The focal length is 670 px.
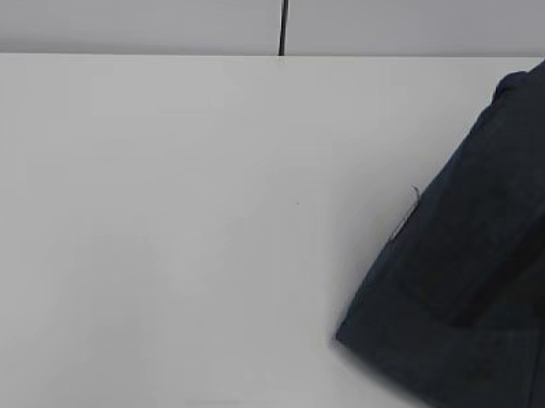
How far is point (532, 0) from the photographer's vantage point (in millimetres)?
768

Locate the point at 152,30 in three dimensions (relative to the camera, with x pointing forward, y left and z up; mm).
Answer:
(749, 136, 197)

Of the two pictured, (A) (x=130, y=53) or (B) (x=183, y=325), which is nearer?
(B) (x=183, y=325)

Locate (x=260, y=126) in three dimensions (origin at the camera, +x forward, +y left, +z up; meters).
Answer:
(0.664, 0.012, 0.077)

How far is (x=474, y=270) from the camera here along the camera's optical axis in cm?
37.1

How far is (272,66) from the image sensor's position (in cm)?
75.8

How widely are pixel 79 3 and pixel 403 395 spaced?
53.2 cm

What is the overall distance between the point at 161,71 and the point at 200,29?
2.72 inches

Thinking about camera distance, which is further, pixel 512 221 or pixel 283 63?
pixel 283 63

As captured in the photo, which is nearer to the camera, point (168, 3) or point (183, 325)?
point (183, 325)

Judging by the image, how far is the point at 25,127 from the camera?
0.638 m

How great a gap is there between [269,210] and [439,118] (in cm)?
23.2

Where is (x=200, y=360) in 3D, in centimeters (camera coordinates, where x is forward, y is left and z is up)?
(45.0, 4.8, -10.4)

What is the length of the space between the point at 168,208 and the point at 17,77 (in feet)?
0.903

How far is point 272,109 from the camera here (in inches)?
27.12

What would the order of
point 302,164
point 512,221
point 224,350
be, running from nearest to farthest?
point 512,221
point 224,350
point 302,164

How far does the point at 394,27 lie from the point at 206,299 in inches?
17.26

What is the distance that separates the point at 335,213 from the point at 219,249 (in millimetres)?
107

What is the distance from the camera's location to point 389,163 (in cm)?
62.9

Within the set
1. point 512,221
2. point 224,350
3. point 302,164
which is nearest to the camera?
point 512,221

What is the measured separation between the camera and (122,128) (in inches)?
25.39

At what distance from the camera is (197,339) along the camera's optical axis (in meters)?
0.463

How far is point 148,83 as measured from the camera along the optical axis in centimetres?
71.1
